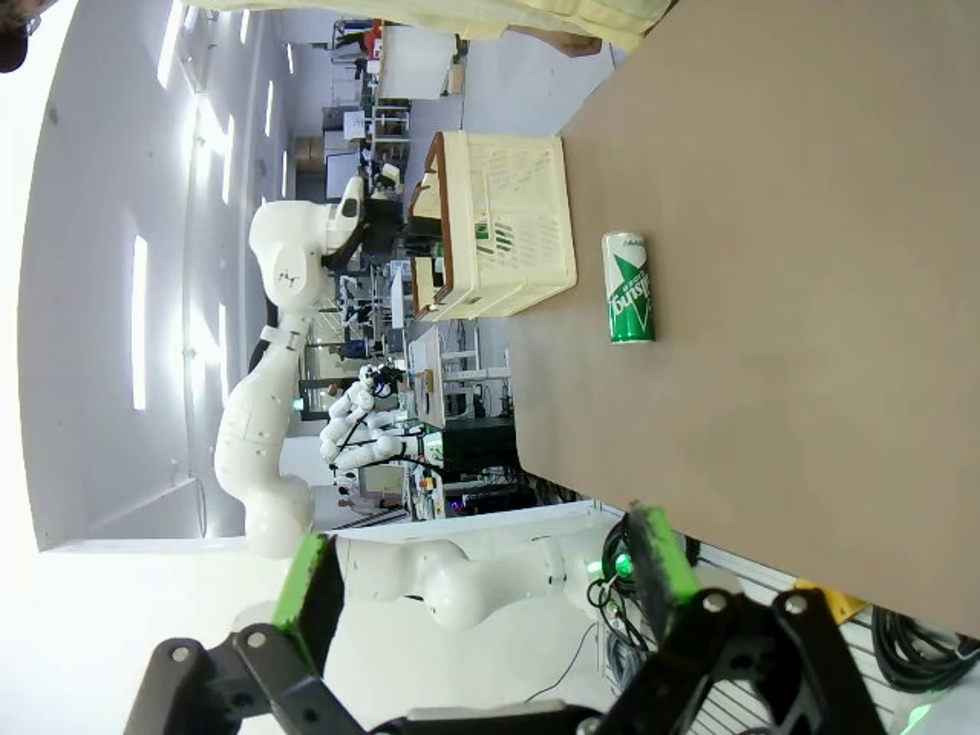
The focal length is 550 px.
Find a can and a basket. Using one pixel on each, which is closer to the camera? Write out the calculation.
Can: at (623, 248), depth ~ 61.7 cm
Basket: at (495, 187), depth ~ 79.6 cm
Compare the depths: 61.7 < 79.6
Closer to the camera: can
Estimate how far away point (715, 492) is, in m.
0.542
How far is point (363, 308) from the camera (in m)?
5.118
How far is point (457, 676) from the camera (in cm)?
137.3
